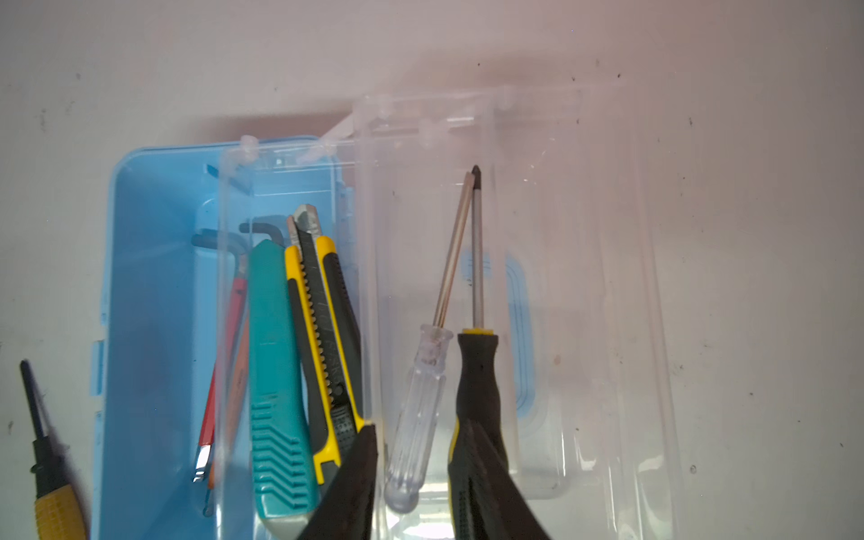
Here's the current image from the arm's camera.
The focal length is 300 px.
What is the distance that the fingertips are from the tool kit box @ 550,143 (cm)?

26.3

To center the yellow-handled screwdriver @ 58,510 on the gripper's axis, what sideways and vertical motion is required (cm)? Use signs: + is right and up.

(-28.1, -18.0)

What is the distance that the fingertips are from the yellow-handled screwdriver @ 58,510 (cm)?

34.2

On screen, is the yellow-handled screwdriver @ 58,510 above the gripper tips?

no

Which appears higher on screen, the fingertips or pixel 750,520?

the fingertips

